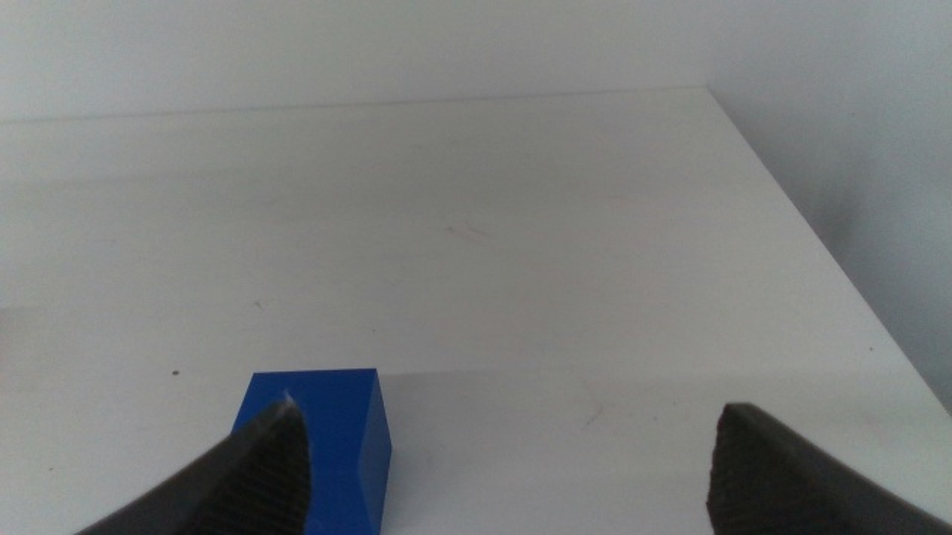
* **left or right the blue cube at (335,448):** left
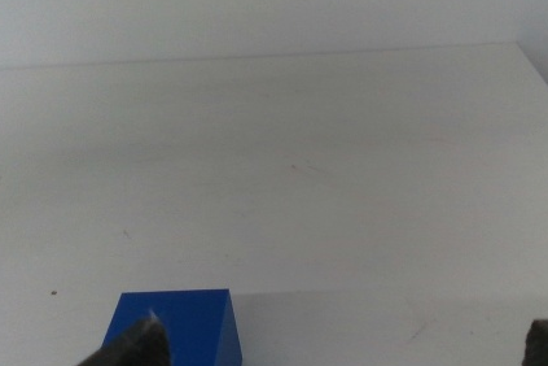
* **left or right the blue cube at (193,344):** left
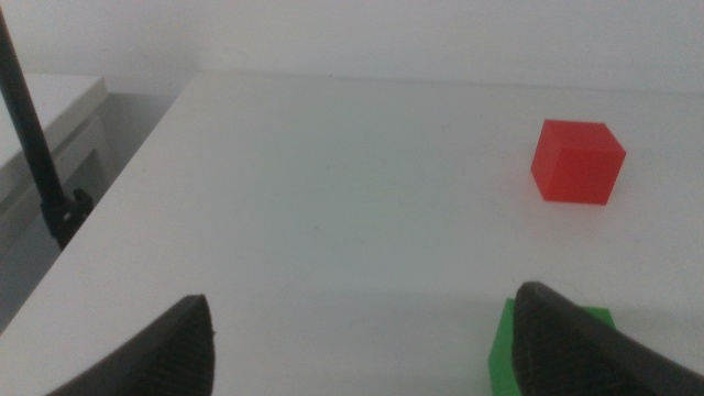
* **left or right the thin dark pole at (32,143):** left
